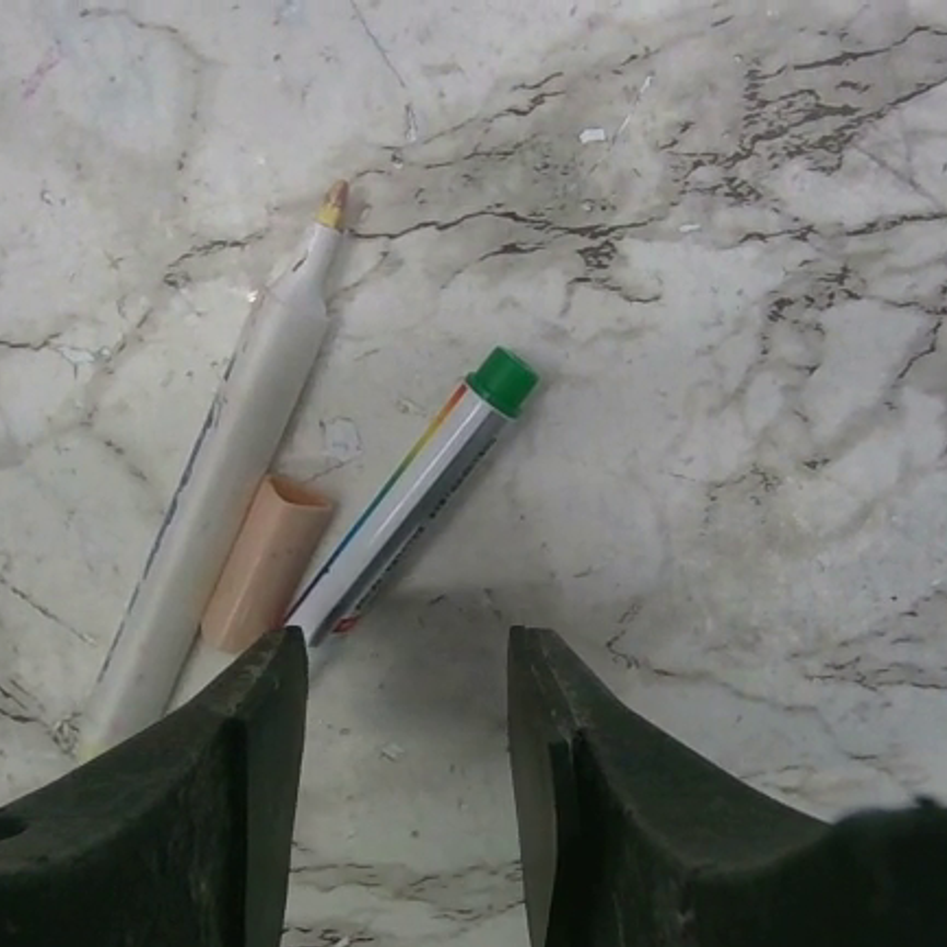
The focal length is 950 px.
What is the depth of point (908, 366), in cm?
15.1
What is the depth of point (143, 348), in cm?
16.3
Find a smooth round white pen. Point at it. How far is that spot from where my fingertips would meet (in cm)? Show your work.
Where the fingertips would meet: pixel (409, 648), depth ≈ 14.9 cm
Smooth round white pen: pixel (274, 355), depth ≈ 15.6 cm
Forward = object depth - fingertip depth = 15.6 - 14.9 = 0.7 cm
Right of the fingertips ≈ -2.3 cm
Down from the fingertips ≈ -4.7 cm
Distance = sqrt(forward^2 + right^2 + down^2) = sqrt(0.7^2 + (-2.3)^2 + (-4.7)^2) = 5.3 cm
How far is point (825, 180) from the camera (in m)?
0.14
